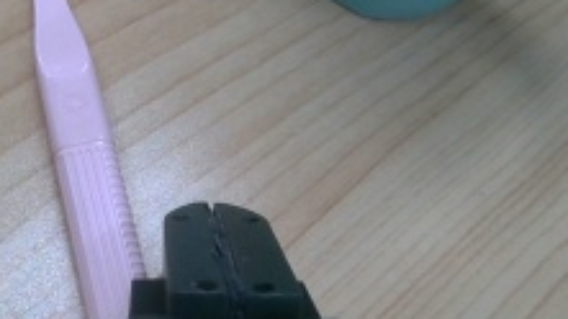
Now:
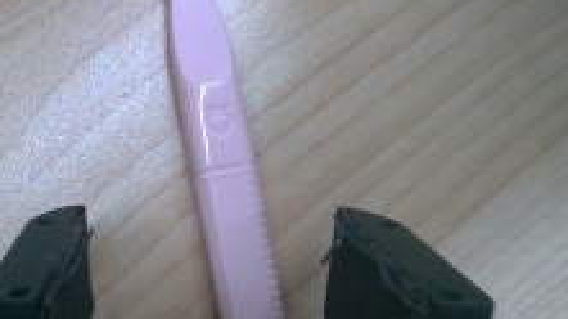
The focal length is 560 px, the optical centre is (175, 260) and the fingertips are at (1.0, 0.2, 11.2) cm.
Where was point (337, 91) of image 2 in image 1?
[196, 99]
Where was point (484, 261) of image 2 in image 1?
[355, 245]
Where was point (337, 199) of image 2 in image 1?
[203, 189]
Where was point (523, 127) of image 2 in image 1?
[367, 133]
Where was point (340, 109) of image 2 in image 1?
[200, 113]
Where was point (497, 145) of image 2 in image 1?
[348, 147]
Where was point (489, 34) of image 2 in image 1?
[325, 63]
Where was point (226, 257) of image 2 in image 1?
[83, 226]
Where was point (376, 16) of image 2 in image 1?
[225, 45]
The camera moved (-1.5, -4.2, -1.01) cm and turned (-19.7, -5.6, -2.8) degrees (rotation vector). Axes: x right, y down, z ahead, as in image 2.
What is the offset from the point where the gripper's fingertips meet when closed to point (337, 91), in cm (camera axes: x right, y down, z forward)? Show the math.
Match in image 1: (196, 99)
Lens distortion: small
With the camera's turn undone = (196, 99) rotated by (19.7, 5.6, 2.8) degrees = (276, -143)
Shift in y = -143 - 91 = -234 px
Pixels from centre = -143 - 260 = -403 px
Depth = (focal length × move down - pixels from centre × move ahead) / shift = (560 × (-4.2) - (-403) × (-1.01)) / (-234) = (-2352 - 407.03) / (-234) = -2759.03 / (-234) = 11.8 cm
Right of the camera = (x - centre x) × depth / focal length = (337 - 175) × 11.8 / 560 = 3.4 cm
Down from the camera = (y - centre y) × depth / focal length = (91 - 260) × 11.8 / 560 = -3.6 cm
From the fingertips = (right, down, depth) - fingertips = (3.4, -3.6, 11.8) - (1.0, 0.2, 11.2) = (2.4, -3.8, 0.6) cm
Between the fingers? no
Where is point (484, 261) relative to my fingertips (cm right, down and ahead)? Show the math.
Match in image 1: (355, 245)
Lens distortion: small
With the camera's turn undone = (355, 245) rotated by (19.7, 5.6, 2.8) degrees = (439, 49)
Shift in y = 49 - 261 = -212 px
Pixels from centre = 49 - 260 = -211 px
Depth = (focal length × move down - pixels from centre × move ahead) / shift = (560 × (-4.2) - (-211) × (-1.01)) / (-212) = (-2352 - 213.11) / (-212) = -2565.11 / (-212) = 12.1 cm
Right of the camera = (x - centre x) × depth / focal length = (484 - 175) × 12.1 / 560 = 6.7 cm
Down from the camera = (y - centre y) × depth / focal length = (261 - 260) × 12.1 / 560 = 0.0 cm
From the fingertips = (right, down, depth) - fingertips = (6.7, 0.0, 12.1) - (1.0, 0.2, 11.2) = (5.7, -0.2, 0.9) cm
Between the fingers? no
